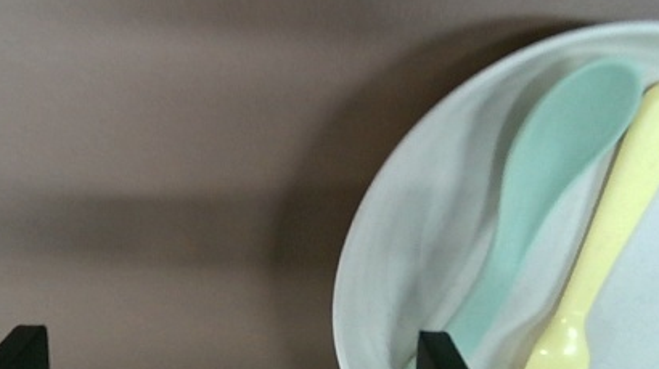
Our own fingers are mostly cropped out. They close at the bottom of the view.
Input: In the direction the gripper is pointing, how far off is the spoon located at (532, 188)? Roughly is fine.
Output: The spoon located at (532, 188) is 7 cm ahead.
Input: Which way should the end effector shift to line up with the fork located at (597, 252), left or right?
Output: Right!
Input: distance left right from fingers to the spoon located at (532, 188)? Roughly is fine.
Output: Maybe 11 cm right.
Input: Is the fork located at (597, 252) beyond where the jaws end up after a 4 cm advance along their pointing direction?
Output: yes
